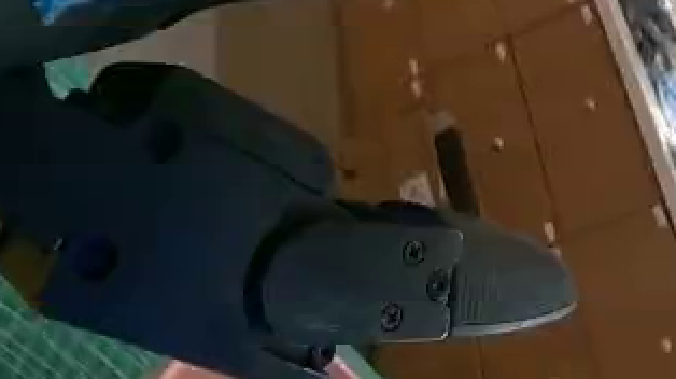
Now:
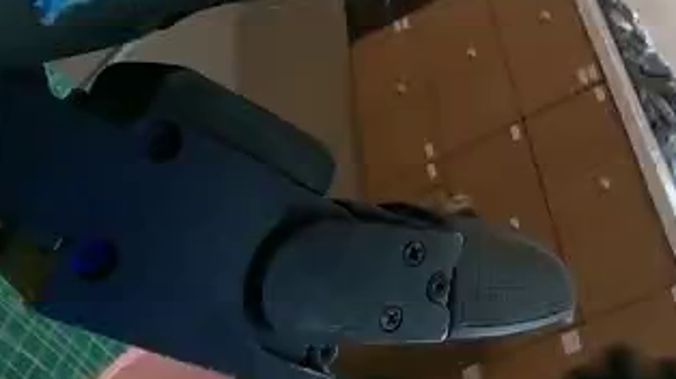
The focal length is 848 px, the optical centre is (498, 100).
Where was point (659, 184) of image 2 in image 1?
[644, 105]
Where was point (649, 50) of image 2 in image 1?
out of view
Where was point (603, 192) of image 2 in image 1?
[588, 112]
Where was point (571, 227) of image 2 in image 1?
[555, 146]
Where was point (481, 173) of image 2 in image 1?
[465, 91]
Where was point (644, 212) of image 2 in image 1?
[629, 132]
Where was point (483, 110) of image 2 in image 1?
[468, 28]
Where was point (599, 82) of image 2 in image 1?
[586, 1]
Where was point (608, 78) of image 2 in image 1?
out of view
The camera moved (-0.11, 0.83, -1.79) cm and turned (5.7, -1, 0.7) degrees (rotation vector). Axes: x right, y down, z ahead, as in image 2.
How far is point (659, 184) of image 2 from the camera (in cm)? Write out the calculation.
Match in image 1: (644, 105)
Lens distortion: small
With the camera's turn undone = (644, 105) rotated by (-5.7, 1, -0.7) degrees = (661, 188)
Shift in y = 188 − 184 = 4 px, too small to triangulate
Depth by eye ≈ 208.5 cm
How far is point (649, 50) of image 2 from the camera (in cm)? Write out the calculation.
Match in image 1: out of view, so can't triangulate
Depth by eye ≈ 269.6 cm
